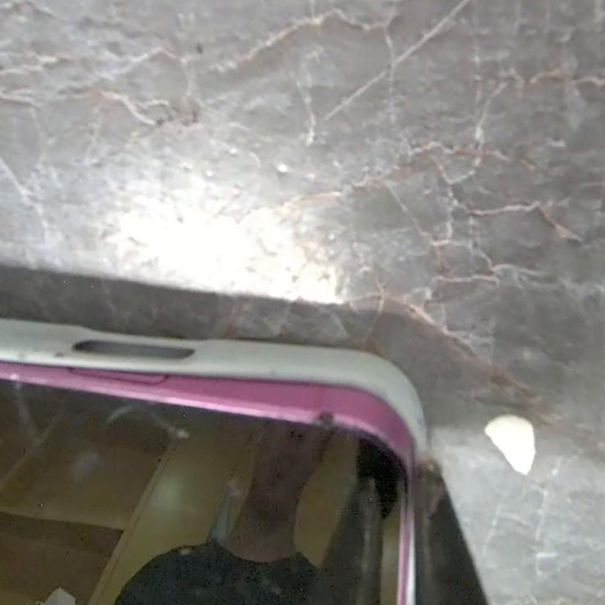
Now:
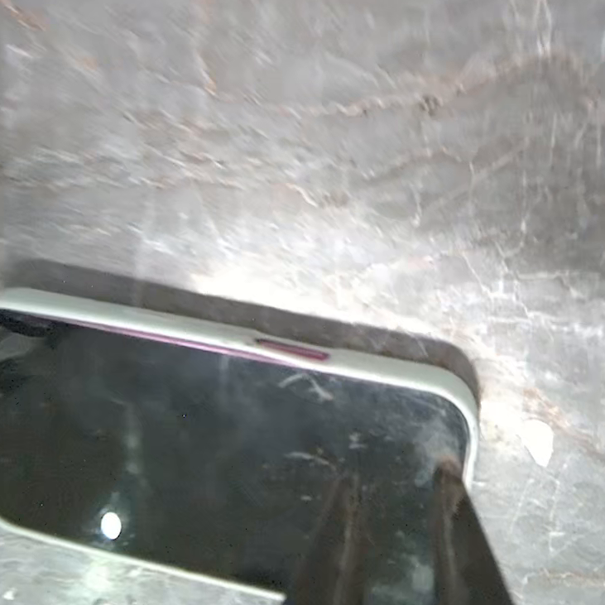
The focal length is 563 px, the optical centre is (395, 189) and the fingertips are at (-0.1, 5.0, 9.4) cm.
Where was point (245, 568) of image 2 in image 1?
out of view
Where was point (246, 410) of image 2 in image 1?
[71, 450]
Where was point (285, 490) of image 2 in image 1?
[157, 543]
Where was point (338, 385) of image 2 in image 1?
[194, 419]
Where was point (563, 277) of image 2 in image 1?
[544, 210]
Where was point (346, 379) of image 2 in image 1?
[203, 412]
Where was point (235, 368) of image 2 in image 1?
[37, 399]
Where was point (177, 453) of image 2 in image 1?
out of view
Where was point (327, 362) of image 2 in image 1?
[176, 383]
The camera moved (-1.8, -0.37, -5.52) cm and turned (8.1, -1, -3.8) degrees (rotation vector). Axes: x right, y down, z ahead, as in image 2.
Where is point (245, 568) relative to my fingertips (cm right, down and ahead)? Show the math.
Match in image 1: out of view, so can't triangulate
Depth ≈ 16.8 cm
Right of the camera ≈ -4.5 cm
Down from the camera ≈ 10.7 cm
From the fingertips = (right, down, depth) − fingertips = (-4.5, 10.7, 16.8) − (-0.1, 5.0, 9.4) = (-4.4, 5.7, 7.4) cm
Between the fingers? no
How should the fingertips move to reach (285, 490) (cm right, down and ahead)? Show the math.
Match in image 1: (157, 543)
Lens distortion: small
Corrected for the turn = (157, 543) rotated by (-8.1, 1, 3.8) degrees = (116, 643)
Parallax in x = 116 − 285 = -169 px
Pixels from centre = 116 − 395 = -279 px
Depth = (focal length × move right − pixels from centre × move ahead) ÷ parallax = (563 × (-1.8) − (-279) × (-5.52)) ÷ (-169) = (-1013.4 − 1540.08) ÷ (-169) = -2553.48 ÷ (-169) = 15.1 cm
Right of the camera ≈ -3.0 cm
Down from the camera ≈ 7.6 cm
From the fingertips = (right, down, depth) − fingertips = (-3.0, 7.6, 15.1) − (-0.1, 5.0, 9.4) = (-2.9, 2.6, 5.7) cm
Between the fingers? no
